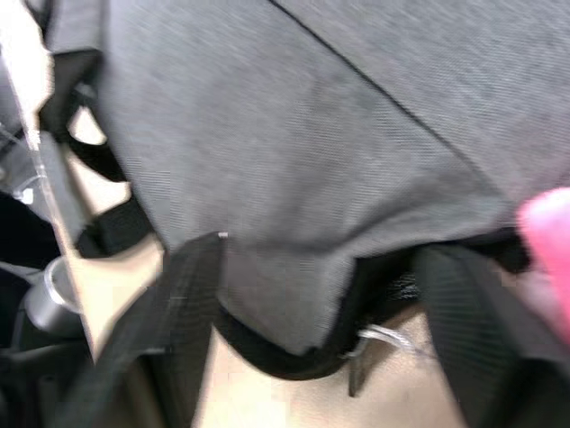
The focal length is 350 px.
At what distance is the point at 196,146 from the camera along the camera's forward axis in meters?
0.107

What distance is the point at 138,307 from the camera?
2.71 inches

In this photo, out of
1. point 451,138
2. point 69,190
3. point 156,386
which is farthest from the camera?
point 69,190

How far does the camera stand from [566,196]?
0.229ft

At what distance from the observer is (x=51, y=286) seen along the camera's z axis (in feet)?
1.085

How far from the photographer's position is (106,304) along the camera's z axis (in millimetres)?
178

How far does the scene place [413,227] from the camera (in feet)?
0.299

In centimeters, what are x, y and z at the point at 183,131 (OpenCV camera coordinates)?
(-3.2, -2.6, 11.0)

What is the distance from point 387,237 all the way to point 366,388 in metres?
0.053

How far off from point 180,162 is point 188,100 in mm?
19

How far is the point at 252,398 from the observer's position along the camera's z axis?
0.129 m

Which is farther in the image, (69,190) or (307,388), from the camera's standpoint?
(69,190)

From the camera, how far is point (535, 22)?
0.244 feet

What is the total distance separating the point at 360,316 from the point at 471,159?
60 millimetres

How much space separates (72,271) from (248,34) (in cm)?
17.0

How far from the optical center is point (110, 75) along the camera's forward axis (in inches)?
4.99

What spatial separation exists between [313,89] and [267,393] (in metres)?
0.105

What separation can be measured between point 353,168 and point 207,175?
0.141 feet

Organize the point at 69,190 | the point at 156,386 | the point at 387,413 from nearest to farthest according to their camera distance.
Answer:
1. the point at 156,386
2. the point at 387,413
3. the point at 69,190

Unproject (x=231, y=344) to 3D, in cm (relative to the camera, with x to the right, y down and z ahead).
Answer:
(-1.9, 4.7, 12.8)

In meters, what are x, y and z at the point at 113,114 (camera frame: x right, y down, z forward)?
(-0.062, -0.036, 0.127)

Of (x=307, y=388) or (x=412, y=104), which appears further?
(x=307, y=388)
